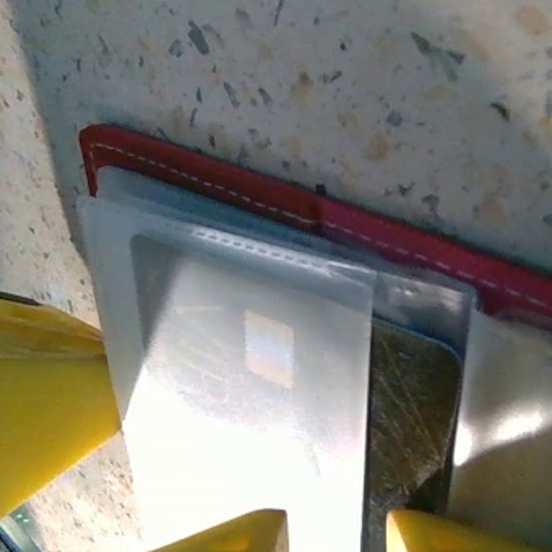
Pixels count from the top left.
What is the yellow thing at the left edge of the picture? It looks like part of the gripper holding the camera.
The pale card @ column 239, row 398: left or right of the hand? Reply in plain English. In this image, the pale card @ column 239, row 398 sits on the gripper's left.
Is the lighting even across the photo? No, bright light washes out part of the plastic sleeve while other areas are in shadow.
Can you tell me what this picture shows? A red holder with white stitching and clear plastic sleeves containing cards lies open on a speckled stone-like surface, with yellow gripper parts at the edges of the view.
